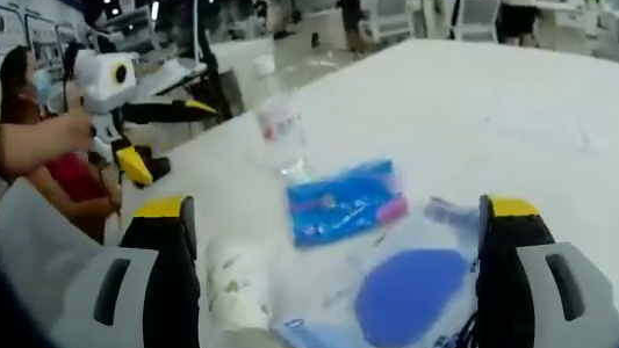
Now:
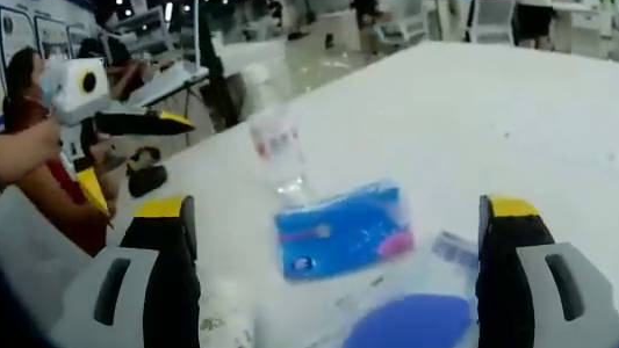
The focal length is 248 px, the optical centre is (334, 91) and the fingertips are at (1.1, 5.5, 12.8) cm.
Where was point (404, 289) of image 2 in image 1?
[403, 246]
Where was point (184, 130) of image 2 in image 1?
[205, 117]
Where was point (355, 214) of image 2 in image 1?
[356, 185]
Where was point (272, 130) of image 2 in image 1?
[279, 115]
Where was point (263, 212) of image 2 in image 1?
[270, 191]
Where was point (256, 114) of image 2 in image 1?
[261, 102]
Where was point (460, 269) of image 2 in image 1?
[451, 228]
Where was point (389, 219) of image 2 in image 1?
[384, 188]
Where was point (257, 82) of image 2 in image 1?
[265, 73]
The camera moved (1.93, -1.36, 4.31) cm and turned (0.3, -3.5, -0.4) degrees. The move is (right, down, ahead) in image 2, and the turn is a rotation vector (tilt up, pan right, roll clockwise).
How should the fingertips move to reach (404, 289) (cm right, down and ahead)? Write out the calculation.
In image 1: (403, 246)
Lens distortion: too large to triangulate
Depth by eye: about 14.8 cm
Right of the camera: about 5.7 cm
Down from the camera: about 16.3 cm
From the fingertips = (right, down, depth) - fingertips = (5.7, 16.3, 14.8) - (1.1, 5.5, 12.8) = (4.6, 10.8, 2.0) cm
Would the fingertips close on that exact spot? no
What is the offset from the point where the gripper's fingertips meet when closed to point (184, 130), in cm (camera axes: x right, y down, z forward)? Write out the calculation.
In image 1: (205, 117)
Lens distortion: too large to triangulate
Depth by eye: about 25.7 cm
Right of the camera: about -18.3 cm
Down from the camera: about 4.7 cm
From the fingertips = (right, down, depth) - fingertips = (-18.3, 4.7, 25.7) - (1.1, 5.5, 12.8) = (-19.4, -0.8, 12.9) cm
Would the fingertips close on that exact spot? no
